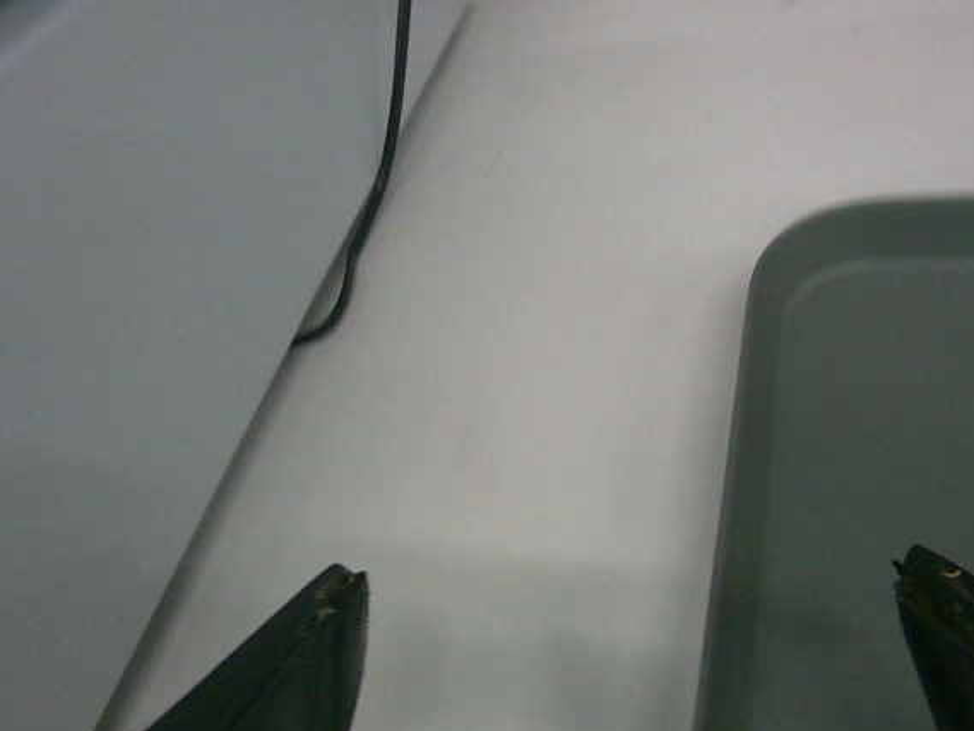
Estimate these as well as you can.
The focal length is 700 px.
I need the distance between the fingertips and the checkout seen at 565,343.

131mm

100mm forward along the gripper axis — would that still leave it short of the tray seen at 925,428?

no

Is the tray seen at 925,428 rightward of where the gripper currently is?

yes

